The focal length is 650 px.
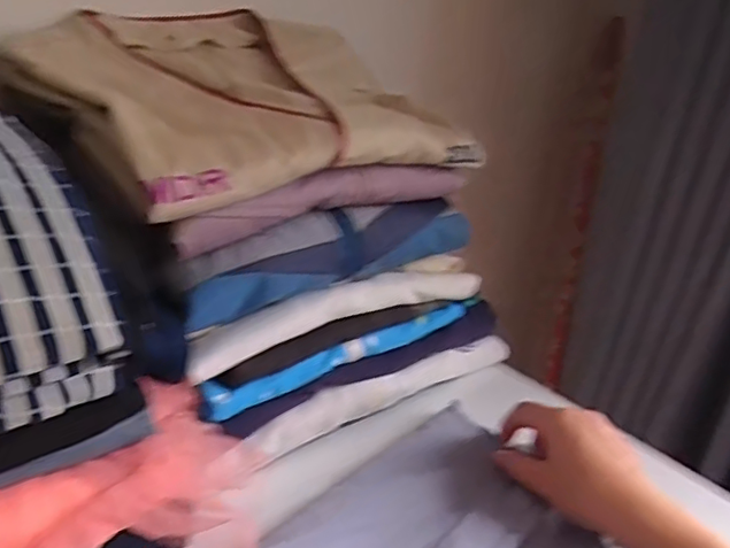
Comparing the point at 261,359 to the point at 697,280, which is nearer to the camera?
the point at 261,359

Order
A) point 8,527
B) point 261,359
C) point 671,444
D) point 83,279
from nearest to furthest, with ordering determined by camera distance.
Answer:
1. point 83,279
2. point 8,527
3. point 261,359
4. point 671,444

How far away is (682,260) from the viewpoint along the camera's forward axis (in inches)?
33.97

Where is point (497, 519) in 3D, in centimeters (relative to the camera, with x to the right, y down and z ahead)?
(9.0, 16.7, 43.8)

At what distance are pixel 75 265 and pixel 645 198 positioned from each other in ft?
2.563

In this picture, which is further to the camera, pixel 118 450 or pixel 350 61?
pixel 350 61

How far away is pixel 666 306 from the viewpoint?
2.964ft

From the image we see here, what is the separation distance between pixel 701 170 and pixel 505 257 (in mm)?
373

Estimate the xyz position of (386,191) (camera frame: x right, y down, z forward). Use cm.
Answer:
(1.6, -6.0, 47.9)

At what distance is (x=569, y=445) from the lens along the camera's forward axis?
0.434 m

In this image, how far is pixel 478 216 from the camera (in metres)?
1.135

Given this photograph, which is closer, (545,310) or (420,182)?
(420,182)

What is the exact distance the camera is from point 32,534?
11.57 inches

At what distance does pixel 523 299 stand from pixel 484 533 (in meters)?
0.711

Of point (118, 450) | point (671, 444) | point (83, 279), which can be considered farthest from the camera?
point (671, 444)

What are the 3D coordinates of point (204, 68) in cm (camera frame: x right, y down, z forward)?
(-12.1, -15.4, 49.7)

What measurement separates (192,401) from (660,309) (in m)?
0.717

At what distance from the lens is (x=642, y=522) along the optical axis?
393 millimetres

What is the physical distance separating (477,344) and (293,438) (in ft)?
0.713

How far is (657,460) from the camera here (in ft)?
1.720

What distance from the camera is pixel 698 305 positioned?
2.857 feet

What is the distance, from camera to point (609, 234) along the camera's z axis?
934 millimetres

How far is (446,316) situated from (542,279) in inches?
20.58
